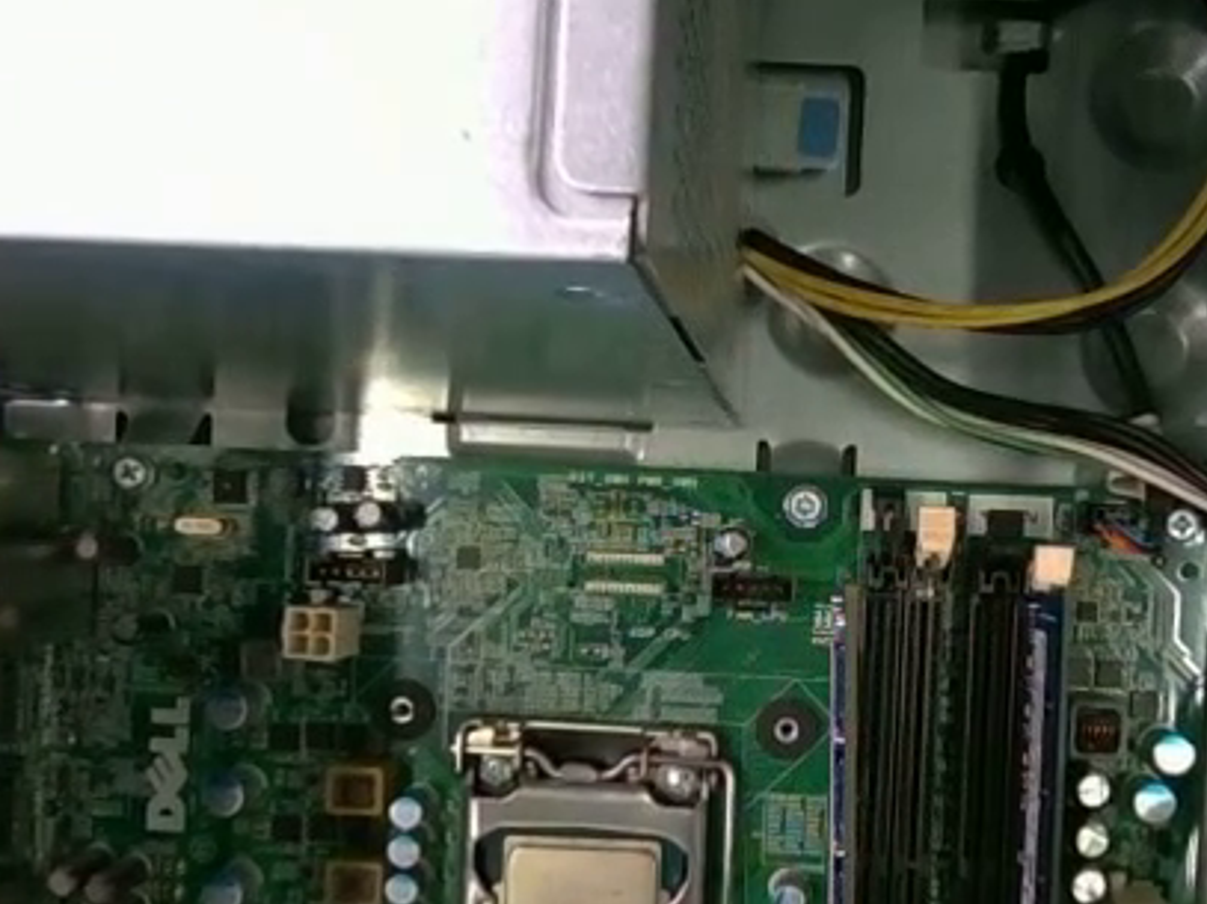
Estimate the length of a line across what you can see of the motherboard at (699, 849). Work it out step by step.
True span ≈ 22.9 cm
Opposite edges: (11, 830), (1191, 863)
Span in the image = sqrt((1191 - 11)^2 + (863 - 830)^2) = 1180 px
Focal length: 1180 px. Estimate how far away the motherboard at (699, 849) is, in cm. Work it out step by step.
Distance from the camera = focal length * true span / span in the image = 1180 * 22.9 / 1180 = 22.9 cm
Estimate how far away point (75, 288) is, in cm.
11.0
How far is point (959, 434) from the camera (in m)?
0.23
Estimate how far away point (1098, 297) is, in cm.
20.0
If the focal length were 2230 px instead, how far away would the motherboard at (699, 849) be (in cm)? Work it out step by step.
Distance from the camera = focal length * true span / span in the image = 2230 * 22.9 / 1180 = 43.3 cm
